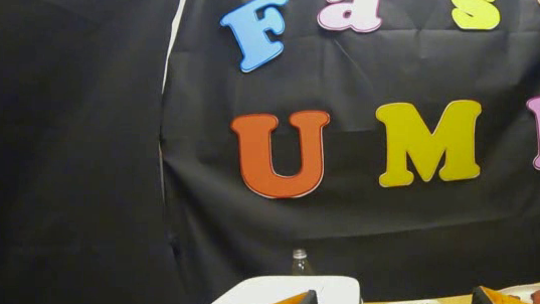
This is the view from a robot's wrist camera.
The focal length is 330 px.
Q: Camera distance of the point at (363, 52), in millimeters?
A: 1001
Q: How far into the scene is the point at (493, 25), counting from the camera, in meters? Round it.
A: 0.84
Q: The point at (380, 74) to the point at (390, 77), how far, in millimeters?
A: 34
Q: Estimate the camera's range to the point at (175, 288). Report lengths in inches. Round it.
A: 42
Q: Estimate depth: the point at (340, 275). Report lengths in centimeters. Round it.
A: 97
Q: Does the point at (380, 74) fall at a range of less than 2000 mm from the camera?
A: Yes
